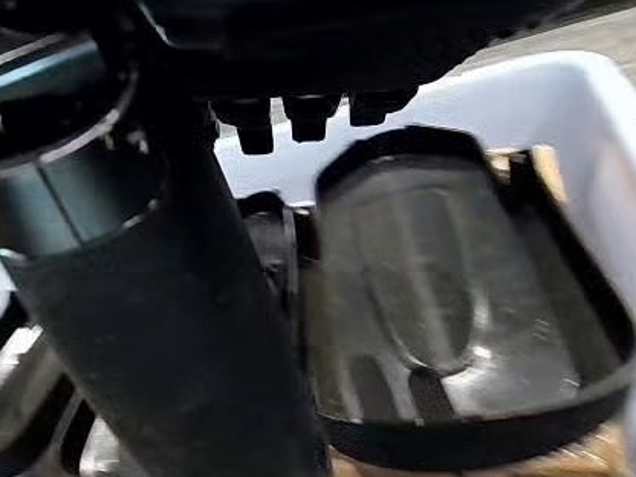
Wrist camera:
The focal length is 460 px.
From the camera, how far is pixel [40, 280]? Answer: 0.055 m
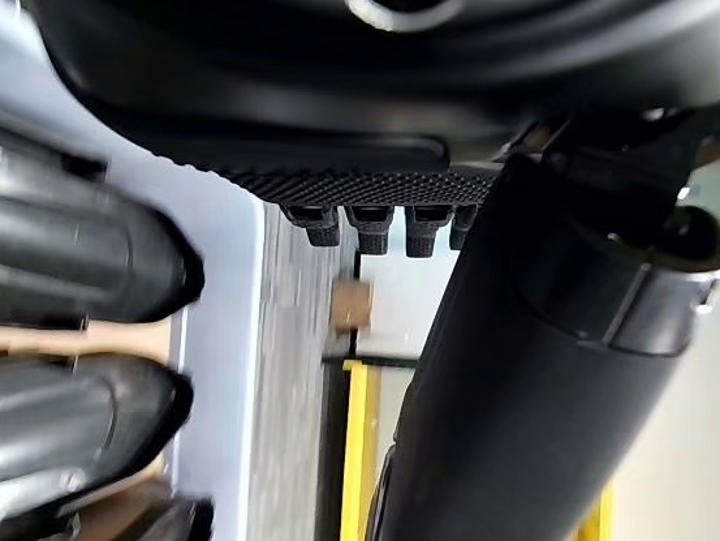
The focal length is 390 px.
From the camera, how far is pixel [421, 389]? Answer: 0.061 m
